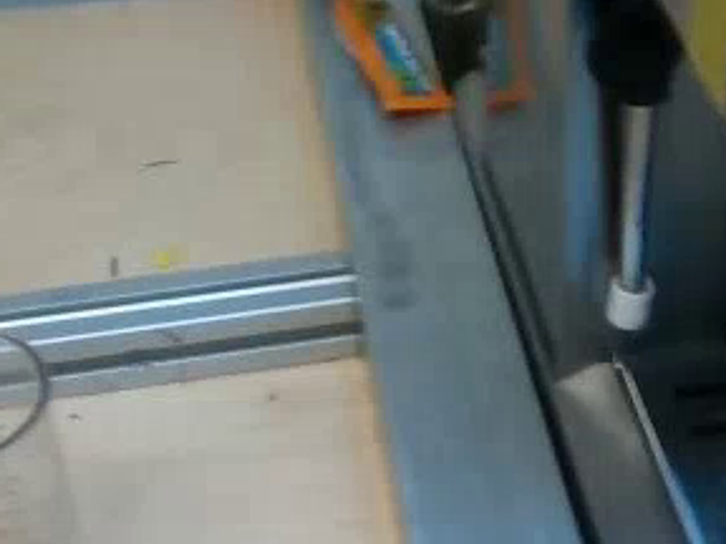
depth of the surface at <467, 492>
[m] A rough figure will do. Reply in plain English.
The surface at <467, 492> has a depth from the camera of 0.46 meters.
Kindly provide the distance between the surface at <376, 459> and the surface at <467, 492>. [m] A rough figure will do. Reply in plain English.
Taking depth into account, the surface at <376, 459> and the surface at <467, 492> are 0.09 meters apart.
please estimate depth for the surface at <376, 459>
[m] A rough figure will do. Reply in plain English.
The camera is separated from the surface at <376, 459> by 0.54 meters.
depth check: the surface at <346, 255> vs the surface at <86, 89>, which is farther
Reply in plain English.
Between the surface at <346, 255> and the surface at <86, 89>, the more distant from the lens is the surface at <86, 89>.
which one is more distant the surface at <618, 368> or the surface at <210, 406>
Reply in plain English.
Of the surface at <618, 368> and the surface at <210, 406>, the more distant from the viewpoint is the surface at <210, 406>.
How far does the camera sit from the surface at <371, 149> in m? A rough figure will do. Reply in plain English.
The distance from the camera to the surface at <371, 149> is 0.59 meters.
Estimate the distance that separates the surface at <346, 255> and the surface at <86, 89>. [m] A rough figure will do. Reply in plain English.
The surface at <346, 255> and the surface at <86, 89> are 0.21 meters apart.
